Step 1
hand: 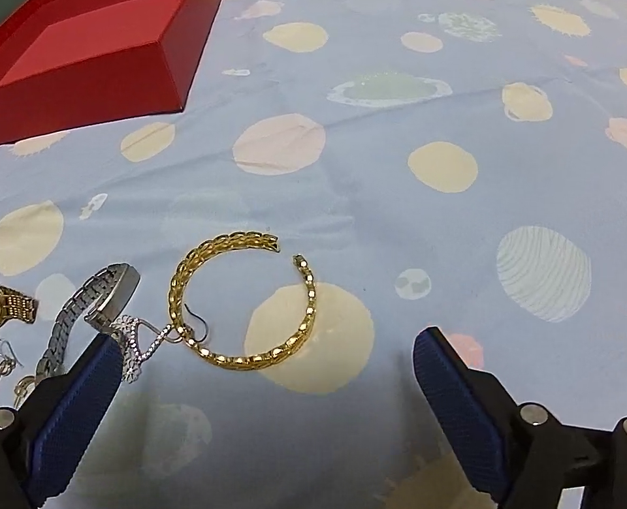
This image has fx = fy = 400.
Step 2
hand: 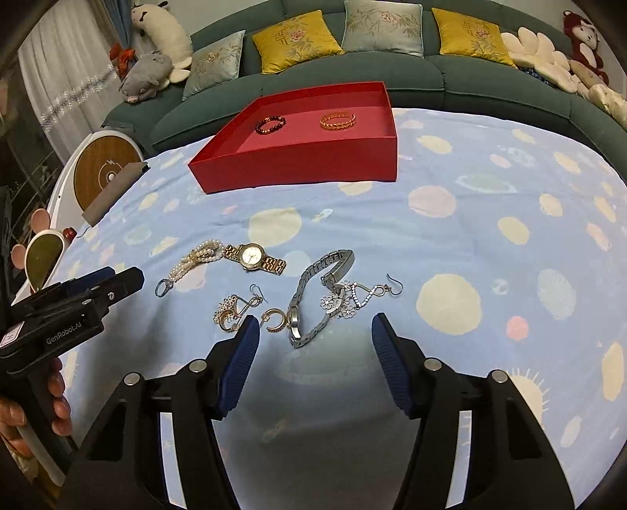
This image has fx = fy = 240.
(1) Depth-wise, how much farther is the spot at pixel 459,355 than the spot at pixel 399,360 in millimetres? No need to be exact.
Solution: 40 mm.
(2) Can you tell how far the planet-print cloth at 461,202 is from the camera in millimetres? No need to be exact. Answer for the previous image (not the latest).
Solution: 174 mm.
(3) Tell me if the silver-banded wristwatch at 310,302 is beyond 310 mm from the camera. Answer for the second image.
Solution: No.
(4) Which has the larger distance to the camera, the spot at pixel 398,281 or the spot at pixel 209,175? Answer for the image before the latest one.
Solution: The spot at pixel 209,175.
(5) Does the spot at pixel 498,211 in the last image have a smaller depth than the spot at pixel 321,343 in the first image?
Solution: No.
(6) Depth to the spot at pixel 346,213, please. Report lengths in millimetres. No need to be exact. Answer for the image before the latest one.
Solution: 175 mm.
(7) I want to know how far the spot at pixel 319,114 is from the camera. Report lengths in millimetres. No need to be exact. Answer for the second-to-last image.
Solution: 212 mm.
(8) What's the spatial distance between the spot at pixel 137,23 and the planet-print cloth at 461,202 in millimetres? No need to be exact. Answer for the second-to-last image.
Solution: 327 mm.
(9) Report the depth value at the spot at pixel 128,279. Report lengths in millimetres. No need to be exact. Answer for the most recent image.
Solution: 141 mm.
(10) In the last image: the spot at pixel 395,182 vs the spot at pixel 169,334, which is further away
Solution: The spot at pixel 395,182.
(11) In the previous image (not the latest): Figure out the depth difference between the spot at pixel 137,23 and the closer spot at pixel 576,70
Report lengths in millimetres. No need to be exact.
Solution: 75 mm.
